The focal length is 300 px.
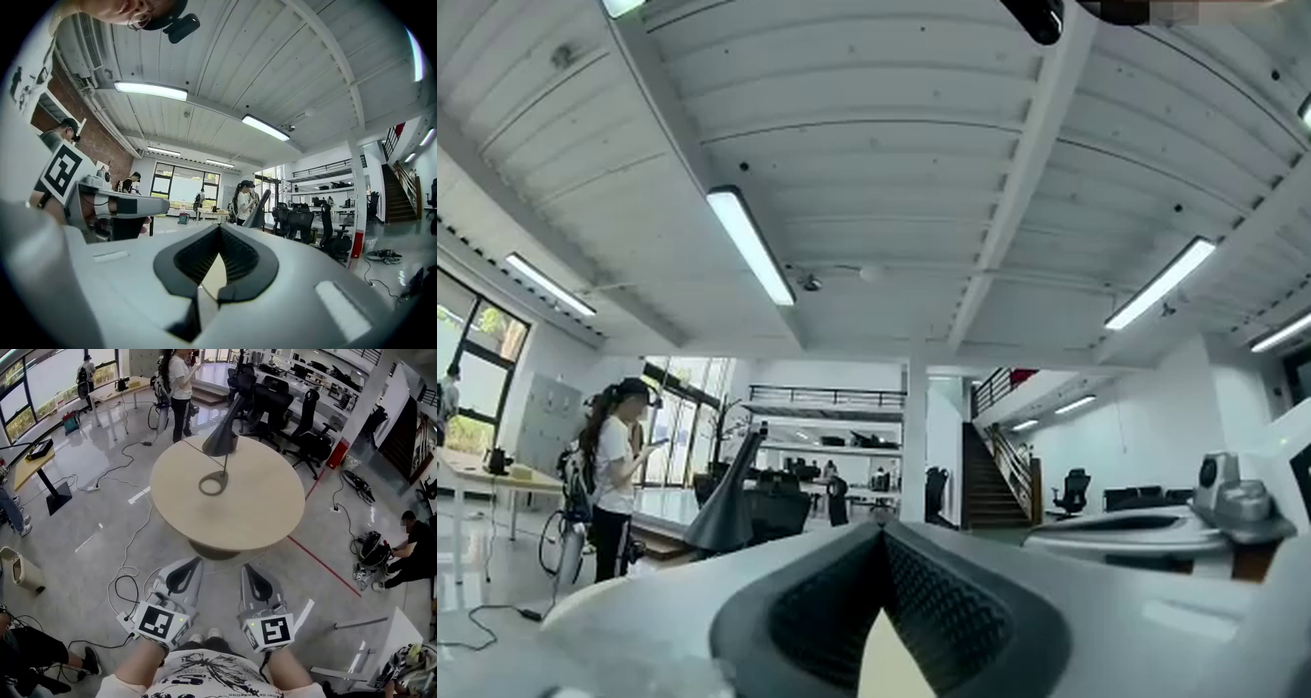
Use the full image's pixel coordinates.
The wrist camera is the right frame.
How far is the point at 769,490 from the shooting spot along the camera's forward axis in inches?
66.48

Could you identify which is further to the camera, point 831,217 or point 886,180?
point 831,217

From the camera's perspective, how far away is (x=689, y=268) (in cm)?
223.5

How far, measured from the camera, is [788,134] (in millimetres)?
1277

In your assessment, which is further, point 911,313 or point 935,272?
point 911,313

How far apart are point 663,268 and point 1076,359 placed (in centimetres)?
436.3

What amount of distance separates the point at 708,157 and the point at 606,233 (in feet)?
4.049

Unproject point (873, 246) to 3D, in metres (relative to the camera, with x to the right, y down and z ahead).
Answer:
(-0.005, -0.713, 2.015)

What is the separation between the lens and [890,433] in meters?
2.982

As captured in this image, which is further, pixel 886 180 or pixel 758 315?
pixel 758 315

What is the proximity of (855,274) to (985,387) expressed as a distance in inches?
172.41

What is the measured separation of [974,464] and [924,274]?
4.315 metres

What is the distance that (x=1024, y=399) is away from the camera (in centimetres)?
467.9

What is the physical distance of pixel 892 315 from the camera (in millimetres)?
2824

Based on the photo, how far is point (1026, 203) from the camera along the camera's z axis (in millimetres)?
1390

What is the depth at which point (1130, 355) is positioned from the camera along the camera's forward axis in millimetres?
3003

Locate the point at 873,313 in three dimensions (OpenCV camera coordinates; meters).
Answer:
(-0.009, -0.339, 2.818)

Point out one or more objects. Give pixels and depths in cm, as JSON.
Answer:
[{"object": "ceiling", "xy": [882, 99], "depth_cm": 112.1}]
